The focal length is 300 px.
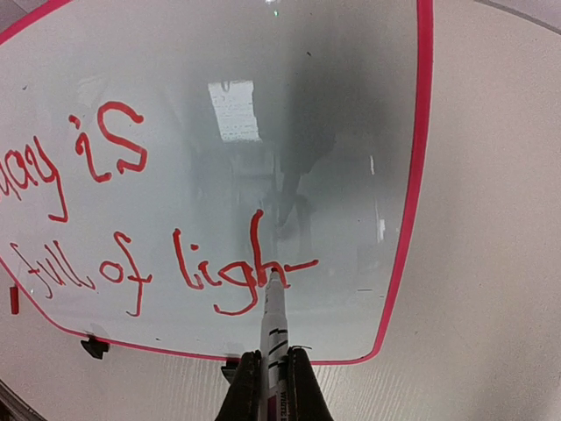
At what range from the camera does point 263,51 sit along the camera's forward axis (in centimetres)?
10.1

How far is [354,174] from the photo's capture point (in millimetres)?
128

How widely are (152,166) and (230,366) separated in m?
0.19

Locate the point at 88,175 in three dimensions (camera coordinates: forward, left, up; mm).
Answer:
(142, 101, 19)

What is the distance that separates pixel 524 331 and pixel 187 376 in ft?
1.15

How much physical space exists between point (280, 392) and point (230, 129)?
0.10m

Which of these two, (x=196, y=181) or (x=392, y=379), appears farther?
(x=392, y=379)

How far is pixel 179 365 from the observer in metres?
0.27

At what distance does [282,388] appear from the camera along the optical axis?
7.4 centimetres

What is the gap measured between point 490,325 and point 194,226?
0.28m

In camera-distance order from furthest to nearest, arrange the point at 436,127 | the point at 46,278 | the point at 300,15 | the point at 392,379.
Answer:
the point at 436,127 > the point at 392,379 > the point at 46,278 > the point at 300,15

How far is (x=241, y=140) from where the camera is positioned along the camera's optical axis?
12.4 centimetres

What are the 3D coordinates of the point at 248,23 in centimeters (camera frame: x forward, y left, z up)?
(9.4, 1.0, 6.8)

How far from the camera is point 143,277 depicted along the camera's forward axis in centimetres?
18.8

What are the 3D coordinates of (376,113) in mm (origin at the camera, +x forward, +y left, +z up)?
(110, -40, 39)

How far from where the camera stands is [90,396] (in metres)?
0.28

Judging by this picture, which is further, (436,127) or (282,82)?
(436,127)

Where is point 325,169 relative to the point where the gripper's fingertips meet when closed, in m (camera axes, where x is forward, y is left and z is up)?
(0.035, -0.022, 0.070)

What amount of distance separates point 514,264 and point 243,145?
283mm

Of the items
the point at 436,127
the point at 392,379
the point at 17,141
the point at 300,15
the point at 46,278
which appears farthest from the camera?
the point at 436,127

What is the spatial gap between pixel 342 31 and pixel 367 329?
0.18 m

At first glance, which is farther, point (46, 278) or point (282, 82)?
point (46, 278)

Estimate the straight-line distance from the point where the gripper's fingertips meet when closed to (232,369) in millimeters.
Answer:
160

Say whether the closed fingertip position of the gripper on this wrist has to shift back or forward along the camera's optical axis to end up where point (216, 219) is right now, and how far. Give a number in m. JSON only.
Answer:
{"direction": "forward", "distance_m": 0.058}

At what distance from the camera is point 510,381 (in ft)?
0.69

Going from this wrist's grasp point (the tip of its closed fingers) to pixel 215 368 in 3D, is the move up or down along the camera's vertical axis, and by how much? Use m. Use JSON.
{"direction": "down", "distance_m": 0.102}

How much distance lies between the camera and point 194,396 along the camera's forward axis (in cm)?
26.3
